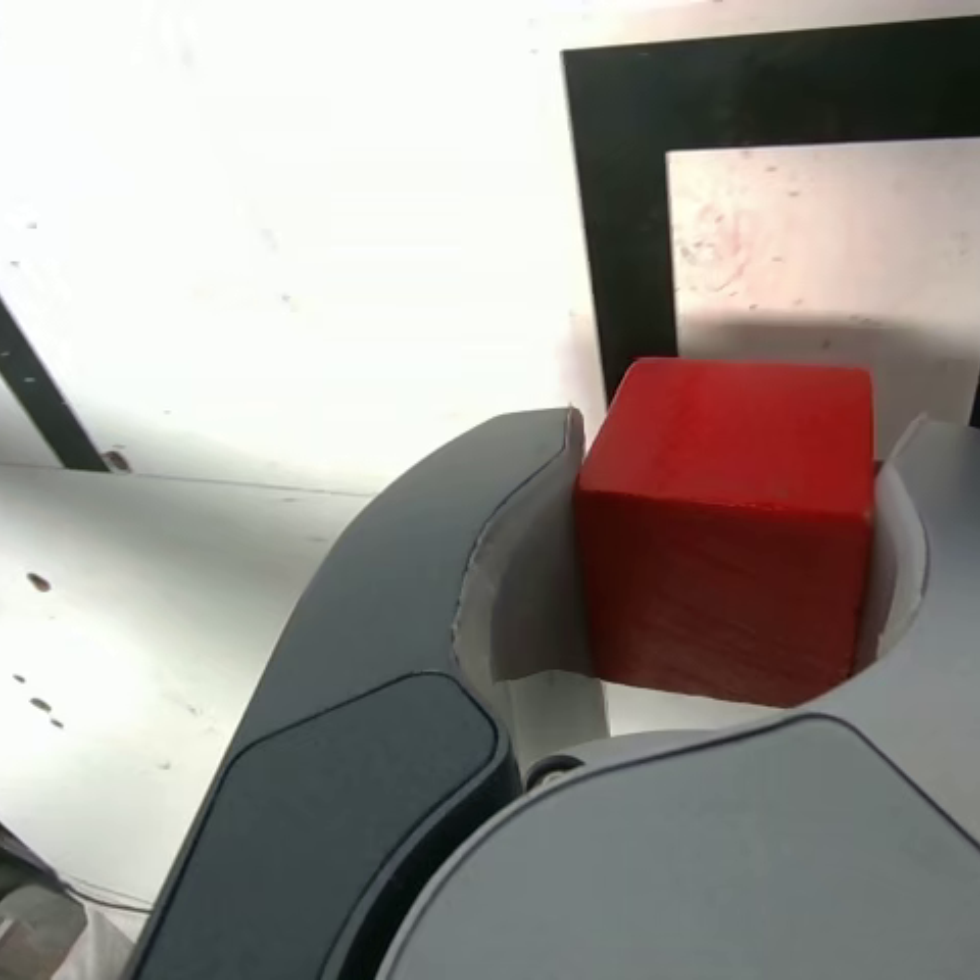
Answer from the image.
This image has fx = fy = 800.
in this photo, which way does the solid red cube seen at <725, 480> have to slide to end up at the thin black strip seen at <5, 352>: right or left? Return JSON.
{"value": "left"}
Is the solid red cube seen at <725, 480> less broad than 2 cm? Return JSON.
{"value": false}
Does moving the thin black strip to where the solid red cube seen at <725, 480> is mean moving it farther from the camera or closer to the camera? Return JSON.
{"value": "closer"}
